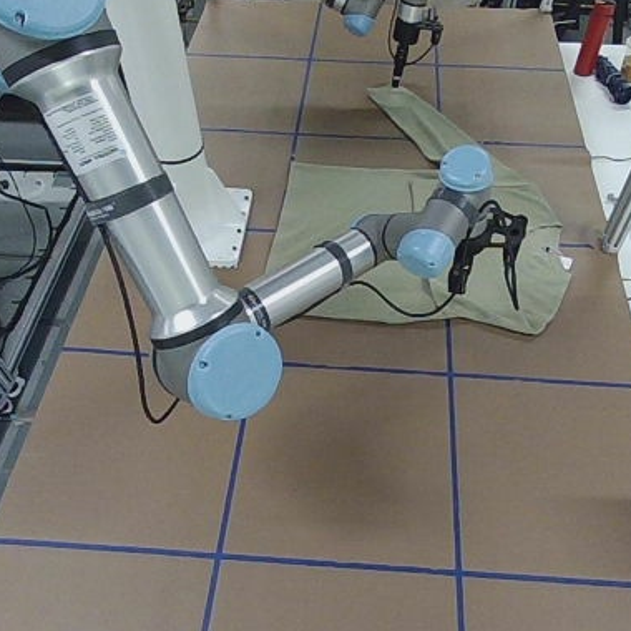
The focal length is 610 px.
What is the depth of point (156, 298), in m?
0.68
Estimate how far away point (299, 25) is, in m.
2.06
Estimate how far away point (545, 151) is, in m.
1.66
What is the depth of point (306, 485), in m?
1.09
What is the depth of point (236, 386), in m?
0.70
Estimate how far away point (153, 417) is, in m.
1.17
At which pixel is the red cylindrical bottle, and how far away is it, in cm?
(596, 32), 195.7 cm
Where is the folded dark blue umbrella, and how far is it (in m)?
(608, 73), 2.024 m
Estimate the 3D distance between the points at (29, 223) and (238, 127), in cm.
119.2
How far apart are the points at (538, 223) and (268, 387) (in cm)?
102.8
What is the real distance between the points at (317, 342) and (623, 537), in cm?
67.2
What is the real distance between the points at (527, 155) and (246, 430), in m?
1.10
